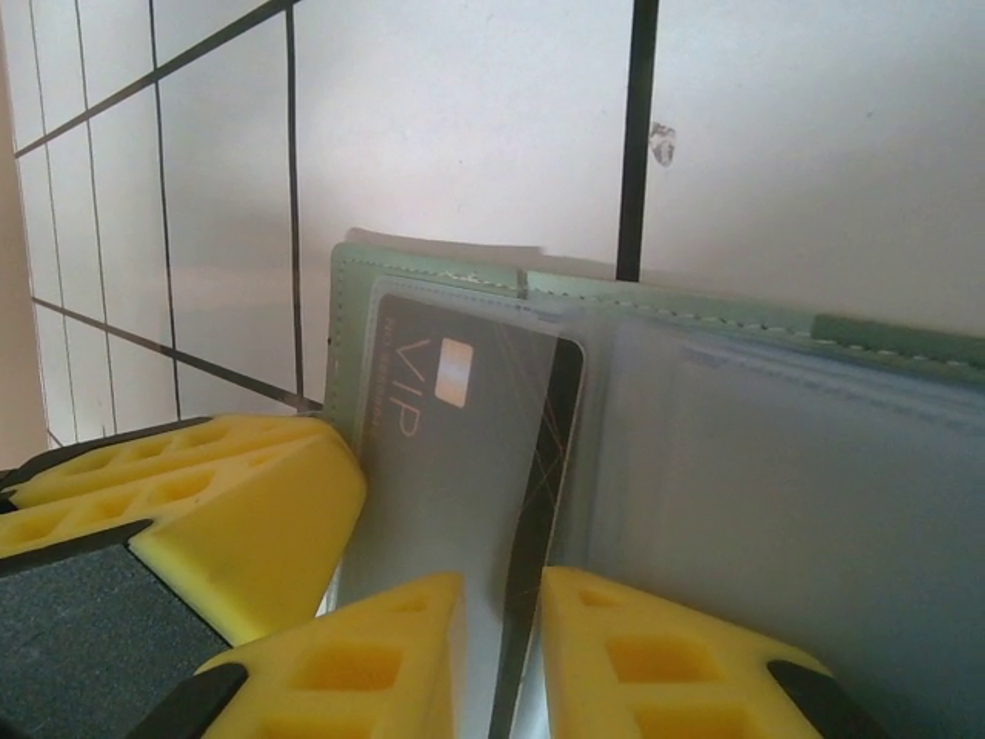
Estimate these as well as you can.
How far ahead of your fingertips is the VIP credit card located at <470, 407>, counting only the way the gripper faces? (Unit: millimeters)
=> 27 millimeters
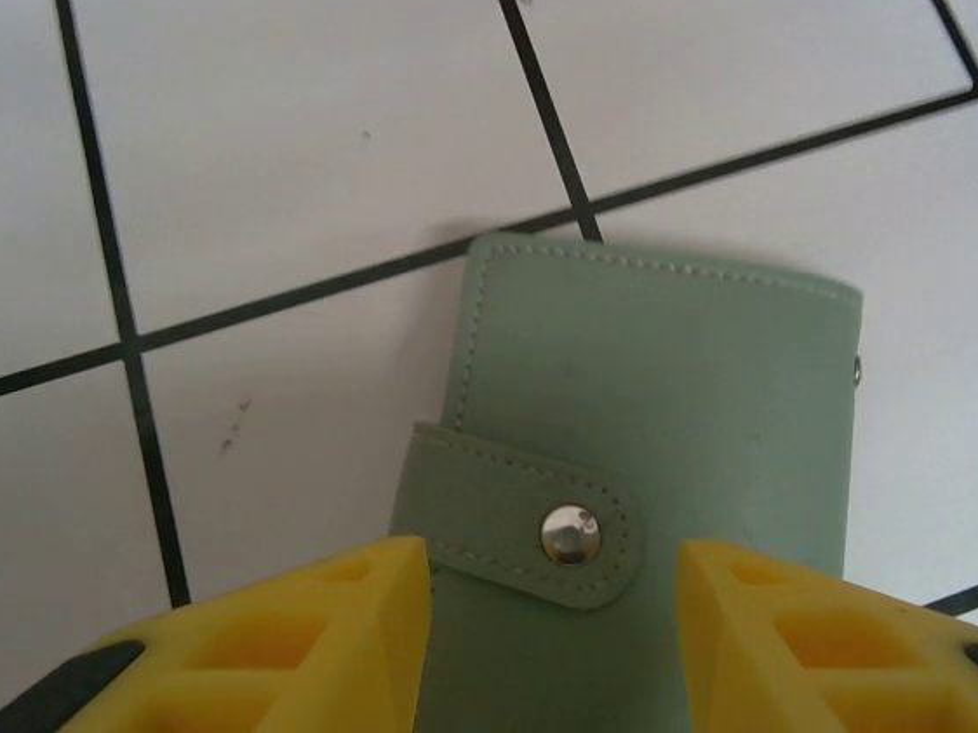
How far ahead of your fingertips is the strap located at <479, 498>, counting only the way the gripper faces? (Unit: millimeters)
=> 23 millimeters
